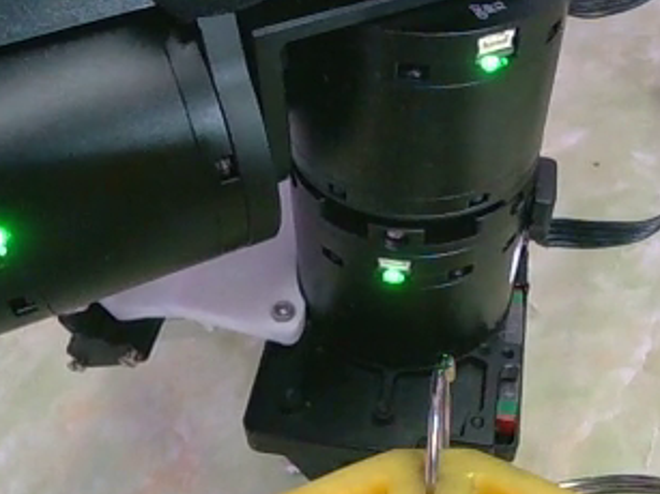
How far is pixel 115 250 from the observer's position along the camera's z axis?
137 mm

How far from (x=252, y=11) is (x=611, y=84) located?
0.334 meters

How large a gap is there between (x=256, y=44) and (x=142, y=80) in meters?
0.018

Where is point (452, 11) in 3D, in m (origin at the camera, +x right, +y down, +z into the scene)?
(0.020, -0.038, 0.135)

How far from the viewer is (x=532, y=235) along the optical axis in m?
0.199

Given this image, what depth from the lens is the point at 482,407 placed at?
8.00 inches

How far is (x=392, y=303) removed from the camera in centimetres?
18.7

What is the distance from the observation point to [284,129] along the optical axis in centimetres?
14.3

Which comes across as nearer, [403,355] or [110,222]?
[110,222]

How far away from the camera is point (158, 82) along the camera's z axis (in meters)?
0.129

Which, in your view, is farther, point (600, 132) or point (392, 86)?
point (600, 132)

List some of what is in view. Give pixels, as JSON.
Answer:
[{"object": "keyring", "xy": [437, 413]}]

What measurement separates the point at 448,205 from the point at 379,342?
4.9 cm

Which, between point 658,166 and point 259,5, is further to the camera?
point 658,166

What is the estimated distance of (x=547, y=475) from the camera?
0.285 m

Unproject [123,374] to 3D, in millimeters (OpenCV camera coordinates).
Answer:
(-95, 59, 413)

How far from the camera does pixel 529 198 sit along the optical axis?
0.595 ft

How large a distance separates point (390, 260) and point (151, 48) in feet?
0.230
